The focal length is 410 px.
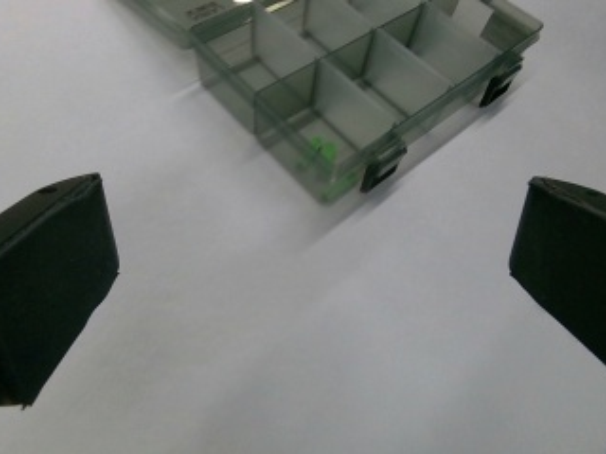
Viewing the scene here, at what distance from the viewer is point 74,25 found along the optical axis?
29.1 cm

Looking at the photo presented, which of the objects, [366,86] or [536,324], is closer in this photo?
[536,324]

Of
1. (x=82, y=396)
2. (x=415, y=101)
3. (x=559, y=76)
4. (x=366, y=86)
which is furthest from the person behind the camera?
(x=559, y=76)

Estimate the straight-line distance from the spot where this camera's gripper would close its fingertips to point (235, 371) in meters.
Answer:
0.114

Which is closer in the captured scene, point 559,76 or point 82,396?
point 82,396

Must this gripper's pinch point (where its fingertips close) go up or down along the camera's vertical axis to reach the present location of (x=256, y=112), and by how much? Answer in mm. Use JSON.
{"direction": "up", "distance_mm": 59}

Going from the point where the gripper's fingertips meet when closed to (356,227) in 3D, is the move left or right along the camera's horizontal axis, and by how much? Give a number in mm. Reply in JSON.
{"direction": "right", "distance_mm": 29}

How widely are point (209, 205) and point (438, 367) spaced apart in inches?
5.79

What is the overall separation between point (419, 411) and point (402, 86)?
0.633ft

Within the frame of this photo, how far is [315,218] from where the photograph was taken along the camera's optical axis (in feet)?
0.770

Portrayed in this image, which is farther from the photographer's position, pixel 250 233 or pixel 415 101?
pixel 415 101

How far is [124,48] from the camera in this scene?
0.286 m

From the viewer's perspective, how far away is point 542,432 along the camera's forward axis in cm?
19.4

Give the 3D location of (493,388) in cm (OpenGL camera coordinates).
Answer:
(9.2, -7.8, -20.0)

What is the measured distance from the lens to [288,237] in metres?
0.227

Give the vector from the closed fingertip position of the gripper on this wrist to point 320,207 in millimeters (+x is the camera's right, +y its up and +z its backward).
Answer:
(9, 7, -131)

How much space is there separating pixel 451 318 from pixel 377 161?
0.090 metres

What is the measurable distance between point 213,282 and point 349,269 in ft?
0.236

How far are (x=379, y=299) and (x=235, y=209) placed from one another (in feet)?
0.305

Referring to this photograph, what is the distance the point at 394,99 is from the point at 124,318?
21.4 centimetres

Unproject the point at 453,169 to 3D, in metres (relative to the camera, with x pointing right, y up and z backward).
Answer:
(0.095, 0.037, -0.262)

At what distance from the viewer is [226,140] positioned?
255 millimetres

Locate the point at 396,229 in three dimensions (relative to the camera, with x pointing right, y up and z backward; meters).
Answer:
(0.053, -0.002, -0.236)

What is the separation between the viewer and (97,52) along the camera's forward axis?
0.281 m

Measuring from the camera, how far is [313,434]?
18.1 cm

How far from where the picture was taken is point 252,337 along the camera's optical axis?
0.651 feet

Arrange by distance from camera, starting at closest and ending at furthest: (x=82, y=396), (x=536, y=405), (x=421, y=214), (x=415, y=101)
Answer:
(x=82, y=396), (x=536, y=405), (x=421, y=214), (x=415, y=101)
